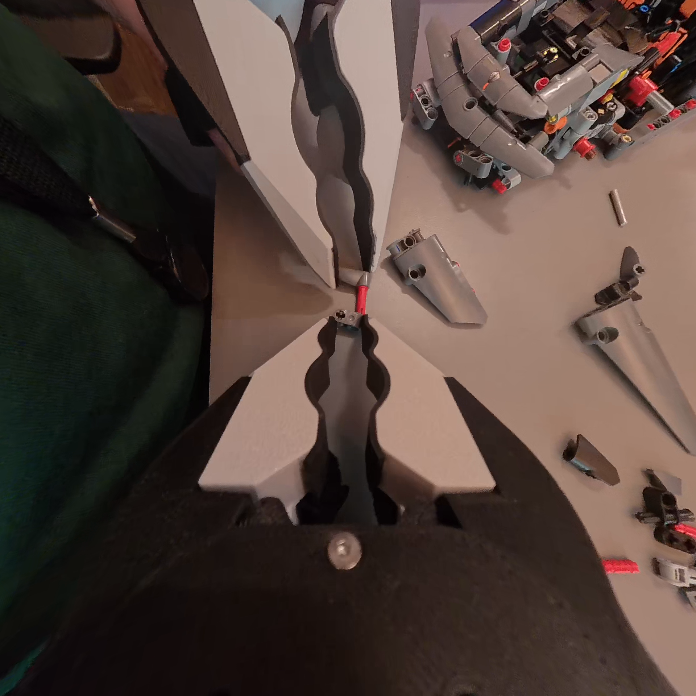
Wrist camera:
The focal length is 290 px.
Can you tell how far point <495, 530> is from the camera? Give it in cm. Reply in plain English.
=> Seen from the camera, point <495, 530> lies at a depth of 5.6 cm.
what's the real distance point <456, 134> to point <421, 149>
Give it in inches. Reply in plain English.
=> Point <421, 149> lies at a distance from point <456, 134> of about 0.9 in.
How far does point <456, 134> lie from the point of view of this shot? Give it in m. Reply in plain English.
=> The range from the camera to point <456, 134> is 0.182 m.
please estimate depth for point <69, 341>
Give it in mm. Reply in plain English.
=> In camera coordinates, point <69, 341> has a depth of 88 mm.
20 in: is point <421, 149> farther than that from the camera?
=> no
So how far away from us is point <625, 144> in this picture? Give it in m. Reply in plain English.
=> From where the picture was taken, point <625, 144> is about 0.176 m away.
